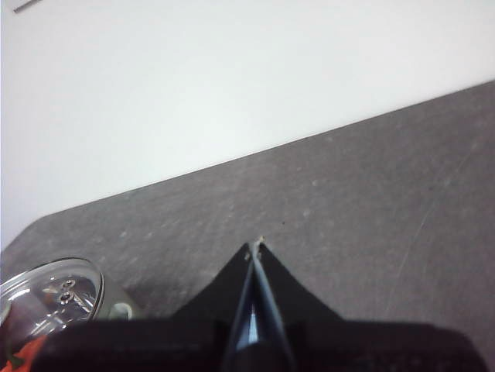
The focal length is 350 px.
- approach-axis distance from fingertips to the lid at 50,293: 26.0 centimetres
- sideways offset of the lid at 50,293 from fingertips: 26.4 centimetres left
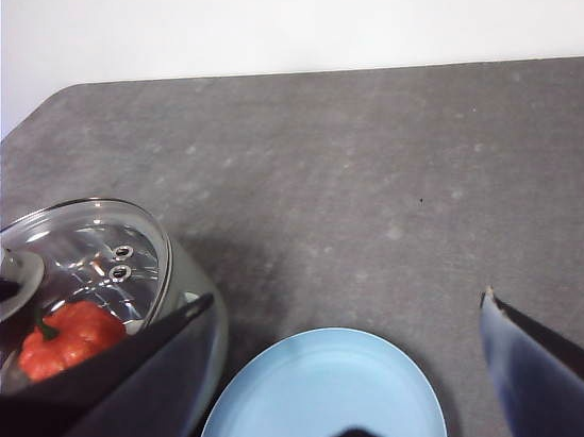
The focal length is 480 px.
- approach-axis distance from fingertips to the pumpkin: 20.8 centimetres
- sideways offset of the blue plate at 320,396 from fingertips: 2.4 centimetres left
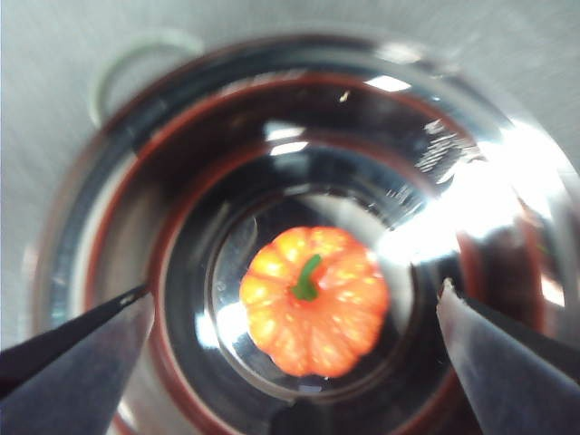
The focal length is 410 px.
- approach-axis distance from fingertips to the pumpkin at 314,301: 5.1 centimetres
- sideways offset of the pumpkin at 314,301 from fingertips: 0.8 centimetres right
